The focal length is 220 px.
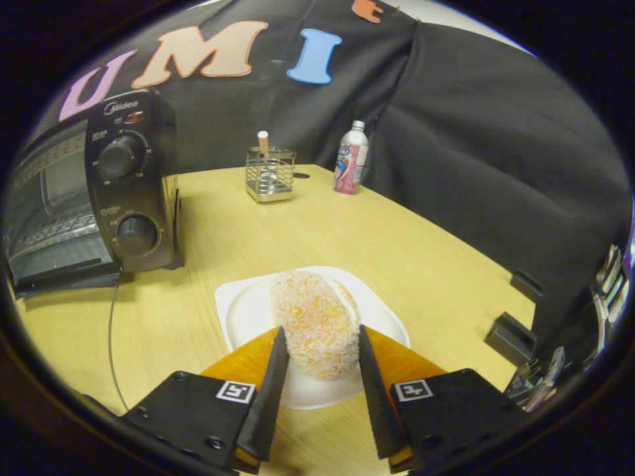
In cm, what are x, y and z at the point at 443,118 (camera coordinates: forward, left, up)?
(54.5, -42.8, 48.4)

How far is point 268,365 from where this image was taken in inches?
3.40

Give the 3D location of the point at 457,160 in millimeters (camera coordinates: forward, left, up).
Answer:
(568, -460, 301)

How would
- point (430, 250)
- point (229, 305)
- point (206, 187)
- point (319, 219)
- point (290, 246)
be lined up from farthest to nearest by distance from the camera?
point (206, 187)
point (319, 219)
point (430, 250)
point (290, 246)
point (229, 305)

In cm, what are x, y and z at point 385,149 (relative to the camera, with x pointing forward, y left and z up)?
(76.1, -26.6, 40.3)

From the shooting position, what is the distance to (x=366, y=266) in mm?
244

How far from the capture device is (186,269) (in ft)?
0.652

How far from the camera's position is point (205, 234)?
0.877 feet

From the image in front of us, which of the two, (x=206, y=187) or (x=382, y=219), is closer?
(x=382, y=219)

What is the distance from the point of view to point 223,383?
6.1cm

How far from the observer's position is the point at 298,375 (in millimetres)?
112

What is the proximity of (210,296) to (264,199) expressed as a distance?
0.809 ft

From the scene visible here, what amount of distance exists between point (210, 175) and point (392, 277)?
571 mm

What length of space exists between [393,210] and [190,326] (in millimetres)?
428

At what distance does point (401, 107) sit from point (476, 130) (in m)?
0.309

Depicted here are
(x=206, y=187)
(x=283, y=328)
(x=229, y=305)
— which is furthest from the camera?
(x=206, y=187)

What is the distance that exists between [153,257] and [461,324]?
30.9 centimetres

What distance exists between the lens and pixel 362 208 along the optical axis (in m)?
0.420

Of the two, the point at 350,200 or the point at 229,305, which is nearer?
the point at 229,305

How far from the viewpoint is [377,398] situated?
6.0 cm

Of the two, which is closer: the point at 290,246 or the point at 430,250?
the point at 290,246

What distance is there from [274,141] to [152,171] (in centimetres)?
57.7

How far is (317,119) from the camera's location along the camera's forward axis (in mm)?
631
